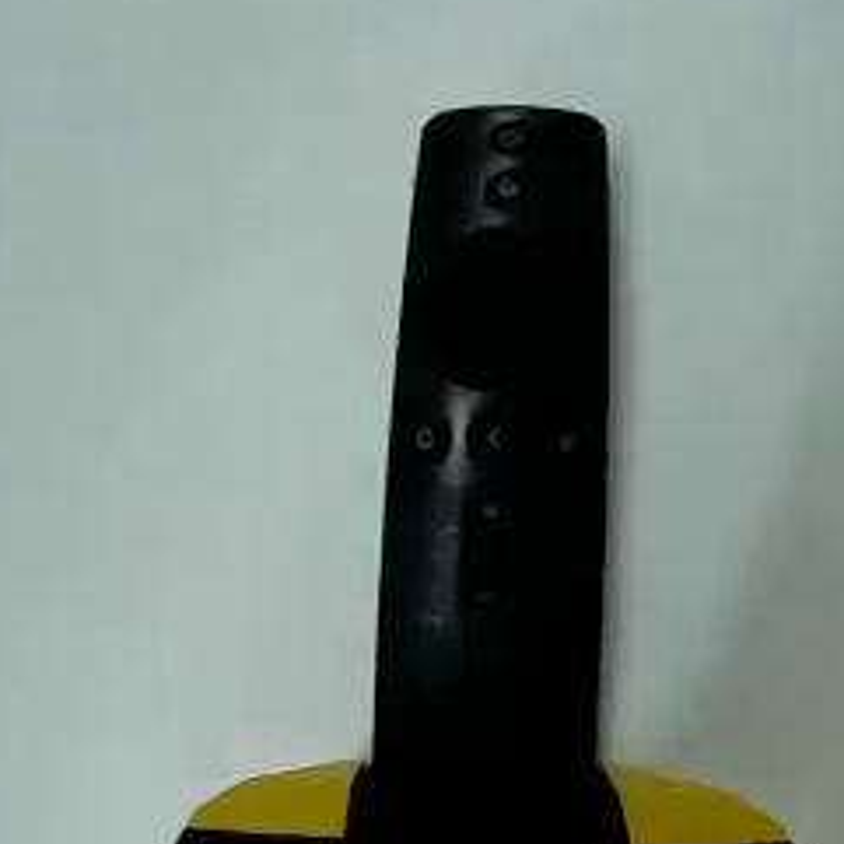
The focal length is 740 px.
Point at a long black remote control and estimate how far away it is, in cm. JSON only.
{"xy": [478, 796], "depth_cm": 10.3}
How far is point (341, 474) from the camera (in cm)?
14.0
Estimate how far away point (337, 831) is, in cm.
8.3
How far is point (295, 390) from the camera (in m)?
0.144
